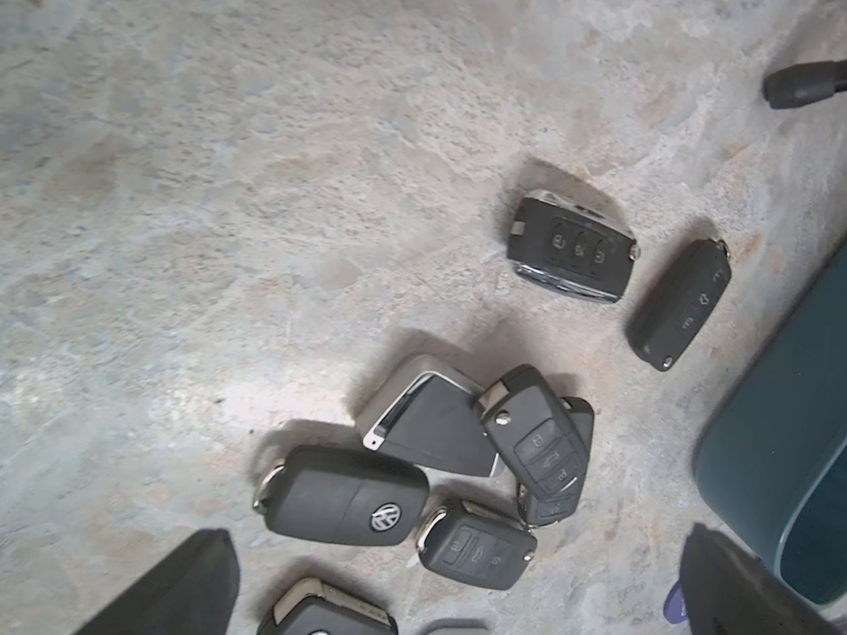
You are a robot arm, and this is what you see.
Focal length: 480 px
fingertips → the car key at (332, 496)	102 millimeters
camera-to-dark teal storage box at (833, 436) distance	251 millimeters
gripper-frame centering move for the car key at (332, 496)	Left 48 millimeters / down 63 millimeters
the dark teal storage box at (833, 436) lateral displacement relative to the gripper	Right 194 millimeters
